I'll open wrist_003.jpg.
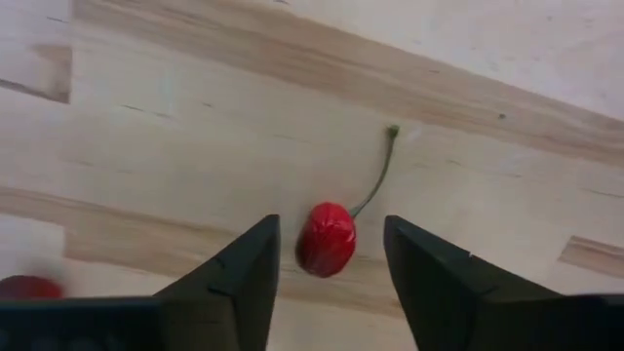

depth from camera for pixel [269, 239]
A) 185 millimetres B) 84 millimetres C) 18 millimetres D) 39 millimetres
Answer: B
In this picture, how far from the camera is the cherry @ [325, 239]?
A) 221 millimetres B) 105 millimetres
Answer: B
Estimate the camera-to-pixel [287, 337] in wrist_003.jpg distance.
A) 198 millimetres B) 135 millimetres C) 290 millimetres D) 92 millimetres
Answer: B
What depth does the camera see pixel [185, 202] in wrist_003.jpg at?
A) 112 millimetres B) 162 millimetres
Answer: A
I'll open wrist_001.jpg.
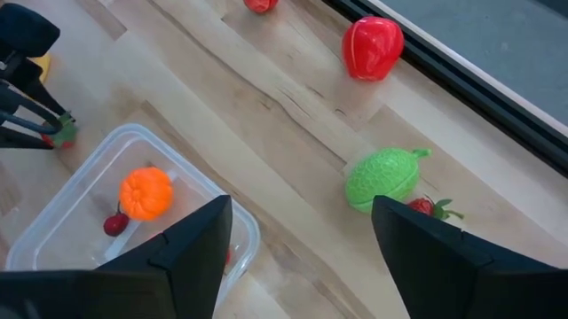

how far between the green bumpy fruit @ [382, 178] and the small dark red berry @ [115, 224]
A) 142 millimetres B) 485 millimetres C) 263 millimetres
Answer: C
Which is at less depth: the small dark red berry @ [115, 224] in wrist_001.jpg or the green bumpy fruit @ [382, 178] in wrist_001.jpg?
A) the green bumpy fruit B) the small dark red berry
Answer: A
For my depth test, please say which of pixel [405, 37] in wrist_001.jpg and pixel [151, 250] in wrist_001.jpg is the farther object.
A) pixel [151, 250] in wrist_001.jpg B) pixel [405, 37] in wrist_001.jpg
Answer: B
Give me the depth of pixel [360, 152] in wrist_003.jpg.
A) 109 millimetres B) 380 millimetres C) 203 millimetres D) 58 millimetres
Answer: A
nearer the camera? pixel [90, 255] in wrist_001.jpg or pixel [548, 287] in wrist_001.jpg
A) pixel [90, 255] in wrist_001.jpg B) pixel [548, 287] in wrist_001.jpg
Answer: B
